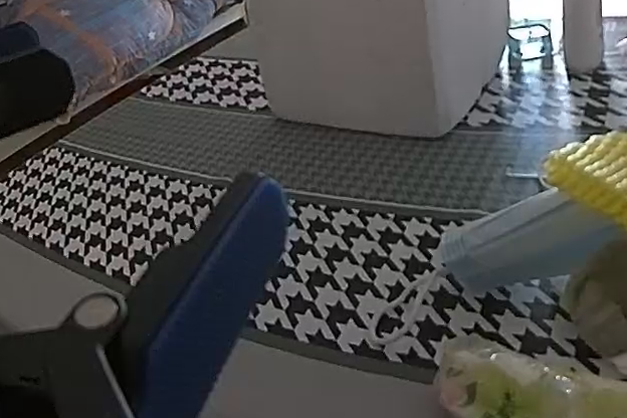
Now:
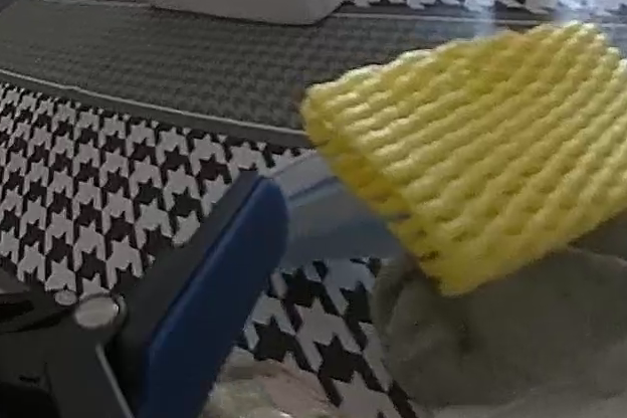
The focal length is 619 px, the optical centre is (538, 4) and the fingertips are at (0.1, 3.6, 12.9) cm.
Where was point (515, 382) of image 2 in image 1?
out of view
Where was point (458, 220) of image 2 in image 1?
out of view
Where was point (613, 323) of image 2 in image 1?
out of view
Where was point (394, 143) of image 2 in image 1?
[611, 176]
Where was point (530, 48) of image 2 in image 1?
out of view
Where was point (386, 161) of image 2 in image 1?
[611, 183]
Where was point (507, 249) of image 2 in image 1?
out of view
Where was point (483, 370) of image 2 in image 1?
out of view
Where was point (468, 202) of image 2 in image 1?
out of view
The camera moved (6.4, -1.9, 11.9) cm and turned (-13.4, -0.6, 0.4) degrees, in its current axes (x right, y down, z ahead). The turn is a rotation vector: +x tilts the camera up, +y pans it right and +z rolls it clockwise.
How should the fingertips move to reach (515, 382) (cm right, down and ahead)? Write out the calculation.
Match in image 1: out of view, so can't triangulate
Estimated depth ≈ 14.0 cm
Right of the camera ≈ -0.6 cm
Down from the camera ≈ 9.9 cm
Offset = (right, down, depth) - fingertips = (-0.6, 9.9, 14.0) - (0.1, 3.6, 12.9) = (-0.7, 6.3, 1.1) cm
If I closed now, would that point be between the fingertips? no
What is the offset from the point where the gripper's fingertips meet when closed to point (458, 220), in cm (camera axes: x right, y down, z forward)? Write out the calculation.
Match in image 1: out of view, so can't triangulate
Estimated depth ≈ 11.4 cm
Right of the camera ≈ -1.5 cm
Down from the camera ≈ 4.2 cm
Offset = (right, down, depth) - fingertips = (-1.5, 4.2, 11.4) - (0.1, 3.6, 12.9) = (-1.6, 0.6, -1.5) cm
If I closed now, would that point be between the fingertips? yes
